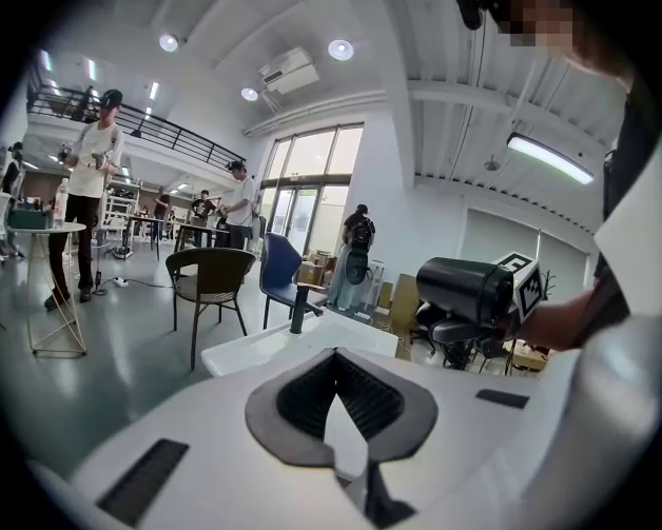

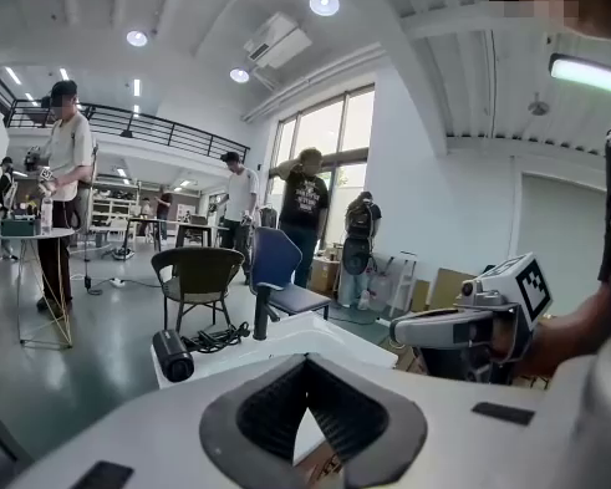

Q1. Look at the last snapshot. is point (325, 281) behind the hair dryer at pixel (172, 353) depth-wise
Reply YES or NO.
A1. YES.

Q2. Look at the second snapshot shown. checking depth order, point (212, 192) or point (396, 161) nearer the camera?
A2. When point (212, 192) and point (396, 161) are compared by distance to the camera, the closer is point (396, 161).

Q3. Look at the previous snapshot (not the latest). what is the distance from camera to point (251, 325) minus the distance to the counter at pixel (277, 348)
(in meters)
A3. The depth of point (251, 325) minus the depth of the counter at pixel (277, 348) comes out to 0.92 m.

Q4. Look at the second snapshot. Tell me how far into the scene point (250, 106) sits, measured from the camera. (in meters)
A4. The camera is separated from point (250, 106) by 5.44 m.

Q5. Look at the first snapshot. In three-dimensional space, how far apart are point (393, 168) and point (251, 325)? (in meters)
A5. The distance from point (393, 168) to point (251, 325) is 3.57 m.

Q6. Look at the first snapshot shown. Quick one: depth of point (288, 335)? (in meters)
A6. Point (288, 335) sits 0.51 m from the camera.

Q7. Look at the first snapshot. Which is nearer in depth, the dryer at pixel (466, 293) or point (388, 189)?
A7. Weighing the dryer at pixel (466, 293) against point (388, 189) for camera distance, the nearer is the dryer at pixel (466, 293).

